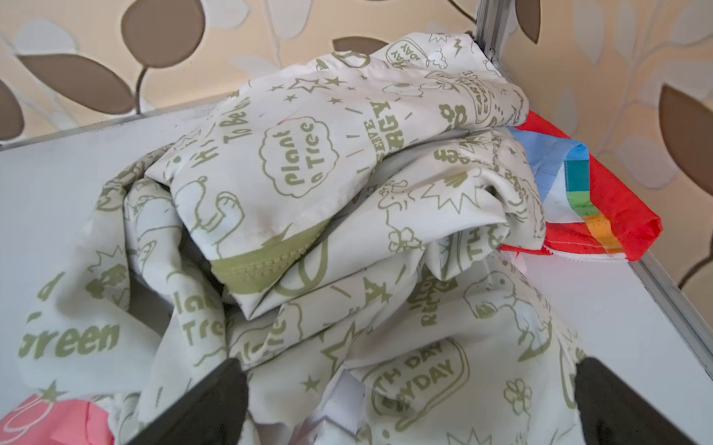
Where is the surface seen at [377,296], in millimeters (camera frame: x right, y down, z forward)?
(13, 34, 170)

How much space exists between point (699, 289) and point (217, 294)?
405 mm

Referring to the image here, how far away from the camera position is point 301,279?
0.532ft

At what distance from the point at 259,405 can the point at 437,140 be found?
0.149 metres

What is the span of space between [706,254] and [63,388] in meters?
0.457

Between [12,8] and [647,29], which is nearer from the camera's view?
[647,29]

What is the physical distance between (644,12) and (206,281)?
0.390 m

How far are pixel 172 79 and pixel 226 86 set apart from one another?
0.196 feet

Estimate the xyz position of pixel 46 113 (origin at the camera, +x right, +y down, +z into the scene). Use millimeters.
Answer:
(-365, -127, 454)

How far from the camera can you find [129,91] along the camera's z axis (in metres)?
0.454

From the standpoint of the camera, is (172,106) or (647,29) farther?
(172,106)

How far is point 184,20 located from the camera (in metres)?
0.402

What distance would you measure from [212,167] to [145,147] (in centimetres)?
31.6

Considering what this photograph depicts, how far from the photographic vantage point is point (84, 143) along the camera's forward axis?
0.437 m

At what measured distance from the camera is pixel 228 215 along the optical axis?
157 millimetres

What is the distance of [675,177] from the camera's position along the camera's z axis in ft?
0.887

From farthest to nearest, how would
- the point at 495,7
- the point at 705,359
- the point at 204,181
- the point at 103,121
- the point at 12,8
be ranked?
the point at 103,121 > the point at 495,7 > the point at 12,8 > the point at 705,359 > the point at 204,181

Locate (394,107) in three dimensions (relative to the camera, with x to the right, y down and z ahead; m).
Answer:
(0.022, -0.060, 0.177)

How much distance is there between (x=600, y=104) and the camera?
0.329 m

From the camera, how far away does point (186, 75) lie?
45.2 cm

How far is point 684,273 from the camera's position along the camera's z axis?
0.289m

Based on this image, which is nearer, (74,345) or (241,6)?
(74,345)

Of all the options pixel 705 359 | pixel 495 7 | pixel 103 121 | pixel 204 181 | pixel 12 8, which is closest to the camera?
pixel 204 181
